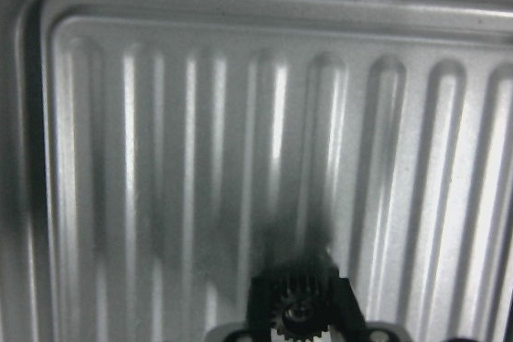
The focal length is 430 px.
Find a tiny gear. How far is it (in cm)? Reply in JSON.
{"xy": [299, 309], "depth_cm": 14.3}
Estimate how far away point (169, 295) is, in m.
0.16
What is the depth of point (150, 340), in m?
0.16
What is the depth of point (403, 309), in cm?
16.2
